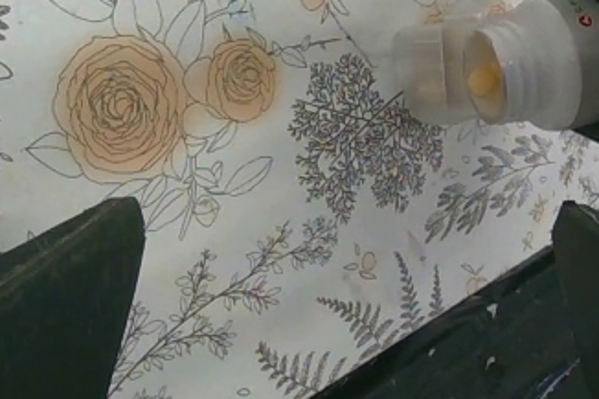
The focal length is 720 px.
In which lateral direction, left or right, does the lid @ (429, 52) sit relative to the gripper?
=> right
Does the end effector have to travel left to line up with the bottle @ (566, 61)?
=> nope
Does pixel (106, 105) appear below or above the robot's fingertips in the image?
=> above
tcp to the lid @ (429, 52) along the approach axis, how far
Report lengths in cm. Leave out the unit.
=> 12.0
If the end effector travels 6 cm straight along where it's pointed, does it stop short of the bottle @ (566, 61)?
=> yep
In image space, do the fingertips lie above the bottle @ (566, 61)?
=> nope
